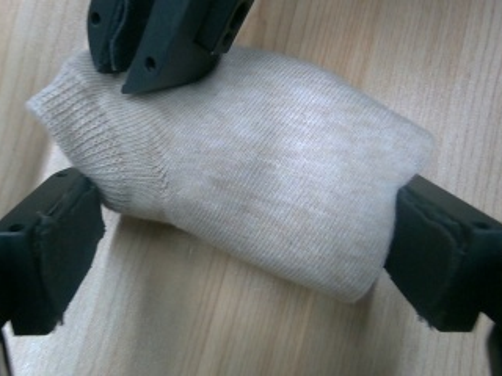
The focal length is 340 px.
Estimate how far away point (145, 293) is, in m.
0.102
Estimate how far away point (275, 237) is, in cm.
7.5
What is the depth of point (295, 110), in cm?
7.5
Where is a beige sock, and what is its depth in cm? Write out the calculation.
Pixel: (259, 157)
Opposite edges: (58, 76), (393, 209)
Span in pixels = √((393 − 58)² + (209 − 76)²) = 360 px
Physical span ≈ 7.4 cm
Depth = focal length × physical span ÷ span in pixels = 340 × 7.4 ÷ 360 = 7.0 cm
